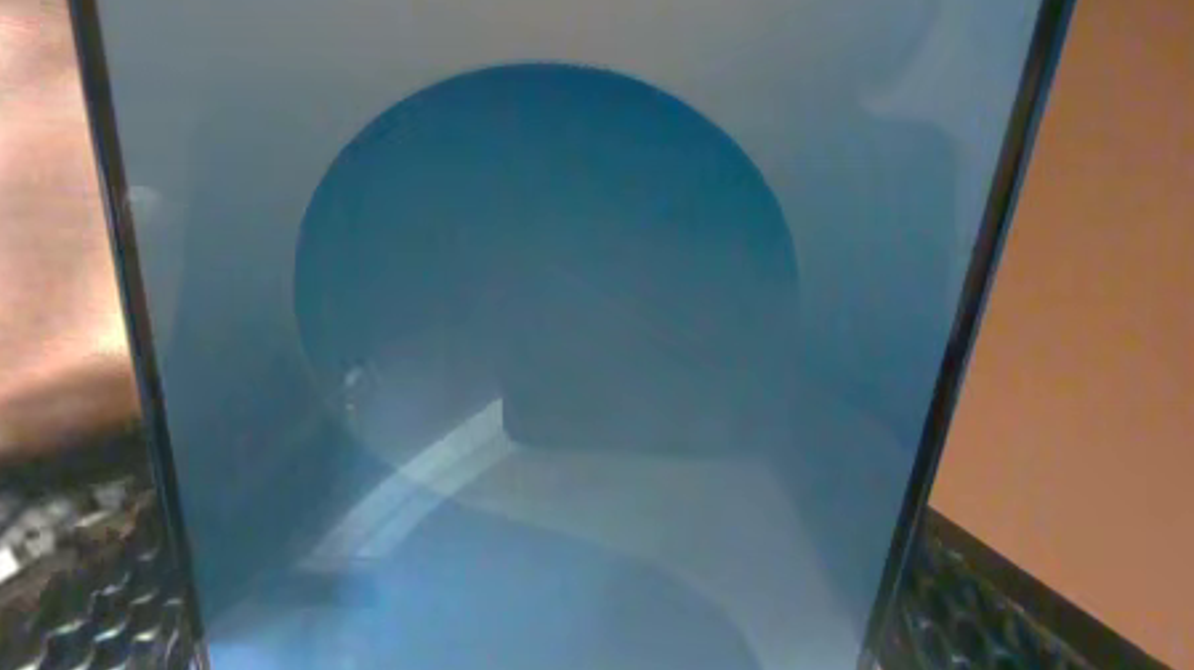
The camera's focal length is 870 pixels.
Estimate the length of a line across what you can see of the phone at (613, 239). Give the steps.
True size: about 7.7 cm
Opposite edges: (113, 239), (1001, 239)
Size in the image = 1001 - 113 = 888 px
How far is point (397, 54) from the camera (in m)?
0.068
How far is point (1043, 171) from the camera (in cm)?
80.3
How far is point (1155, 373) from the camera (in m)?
0.752
